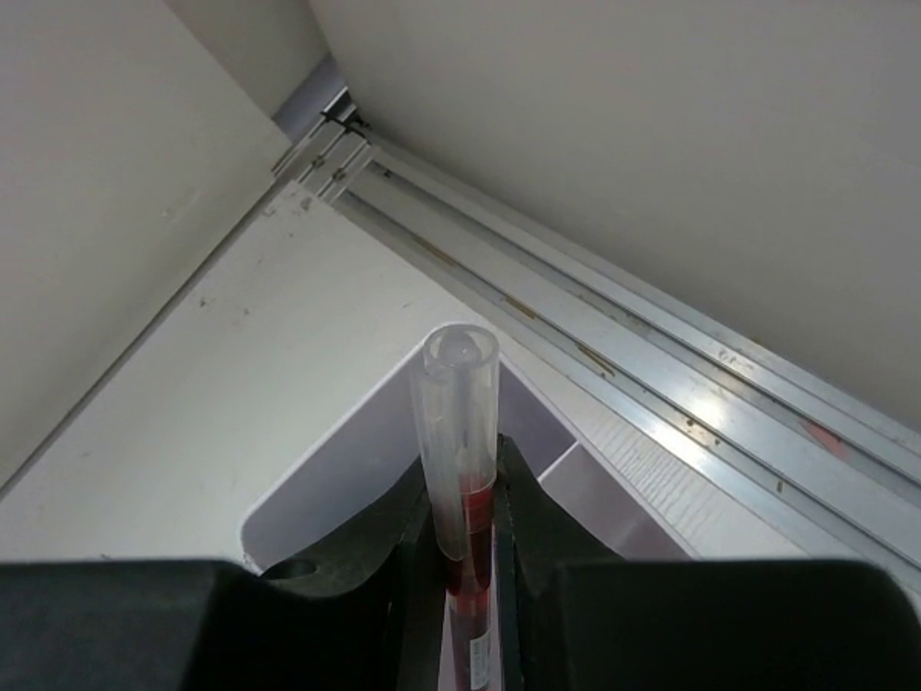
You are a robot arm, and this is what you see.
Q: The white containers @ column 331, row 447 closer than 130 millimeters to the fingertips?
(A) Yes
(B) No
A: A
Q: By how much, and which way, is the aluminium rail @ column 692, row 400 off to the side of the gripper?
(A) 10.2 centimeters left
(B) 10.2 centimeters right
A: B
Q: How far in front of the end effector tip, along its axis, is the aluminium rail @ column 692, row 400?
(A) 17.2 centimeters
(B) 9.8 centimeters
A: B
